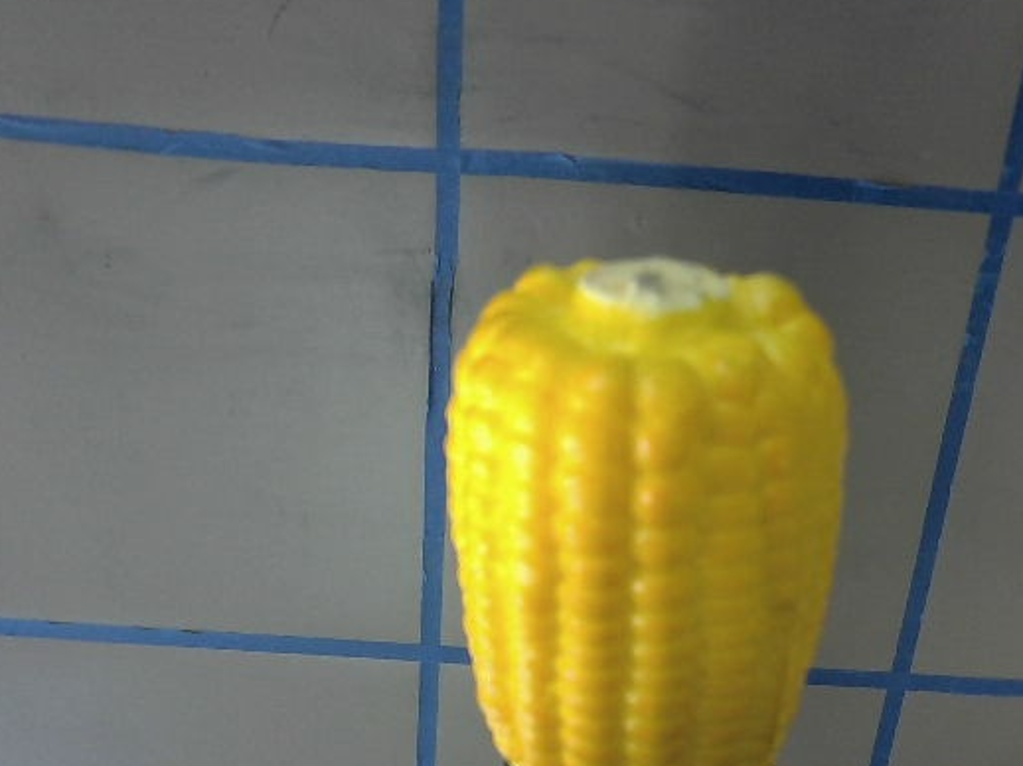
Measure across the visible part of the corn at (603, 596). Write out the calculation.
True size ≈ 4.9 cm
Edge pixels: (465, 596), (826, 596)
Apparent size = 826 − 465 = 361 px
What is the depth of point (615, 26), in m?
0.372
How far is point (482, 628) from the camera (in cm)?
12.7
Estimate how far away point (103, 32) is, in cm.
36.9
